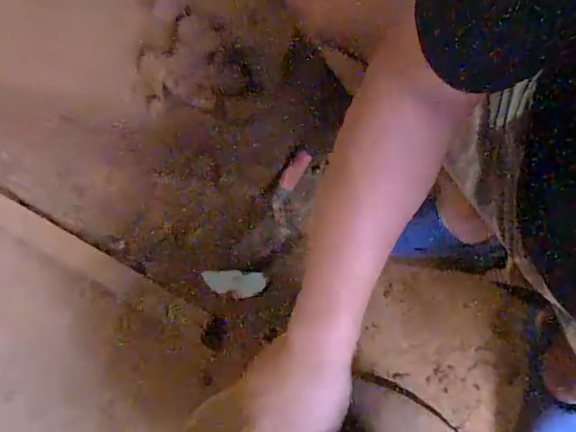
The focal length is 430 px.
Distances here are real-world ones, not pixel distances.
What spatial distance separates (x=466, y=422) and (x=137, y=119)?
0.719 meters

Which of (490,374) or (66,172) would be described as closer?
(490,374)

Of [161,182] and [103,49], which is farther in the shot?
[161,182]

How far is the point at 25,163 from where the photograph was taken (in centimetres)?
79.6

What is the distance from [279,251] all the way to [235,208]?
108 mm

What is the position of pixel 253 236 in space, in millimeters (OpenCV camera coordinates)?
(-60, 35, 764)

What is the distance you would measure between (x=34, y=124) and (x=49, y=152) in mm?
51

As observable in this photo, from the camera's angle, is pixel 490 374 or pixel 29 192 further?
pixel 29 192

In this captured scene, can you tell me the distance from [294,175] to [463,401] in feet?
1.505

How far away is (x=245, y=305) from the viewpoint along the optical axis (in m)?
0.762

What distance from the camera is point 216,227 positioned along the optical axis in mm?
766

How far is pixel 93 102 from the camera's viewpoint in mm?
734

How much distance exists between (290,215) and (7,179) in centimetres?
51.8

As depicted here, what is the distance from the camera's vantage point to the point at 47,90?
2.416 ft

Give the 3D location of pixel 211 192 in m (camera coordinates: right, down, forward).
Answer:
(-0.132, -0.041, 0.758)

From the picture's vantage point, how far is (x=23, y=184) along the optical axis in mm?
810

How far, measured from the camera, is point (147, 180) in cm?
75.9

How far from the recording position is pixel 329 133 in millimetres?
709

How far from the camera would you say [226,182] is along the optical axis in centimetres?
75.7

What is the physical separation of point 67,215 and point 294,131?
0.441 meters

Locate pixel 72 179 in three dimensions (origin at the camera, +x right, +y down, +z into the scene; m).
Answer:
(-0.383, -0.067, 0.789)
